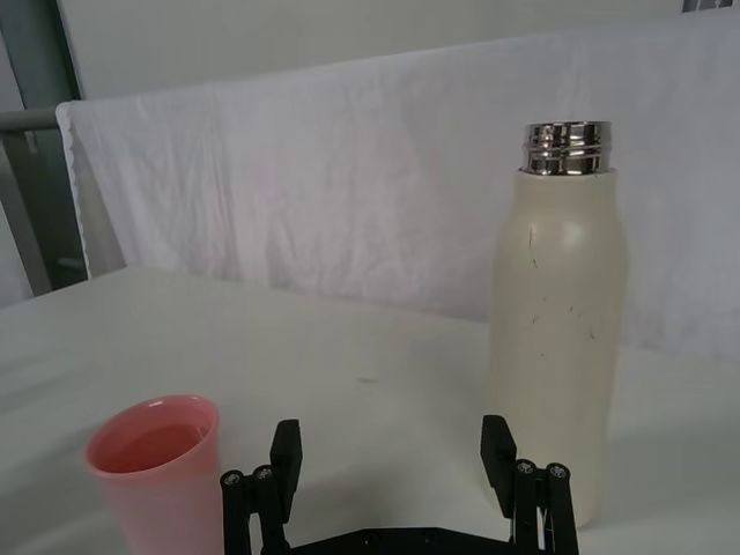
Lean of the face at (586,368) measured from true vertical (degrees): 4 degrees
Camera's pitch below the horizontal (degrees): 19 degrees
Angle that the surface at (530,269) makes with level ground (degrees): 80 degrees
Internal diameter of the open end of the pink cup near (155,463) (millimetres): 61mm
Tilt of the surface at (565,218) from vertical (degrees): 17 degrees
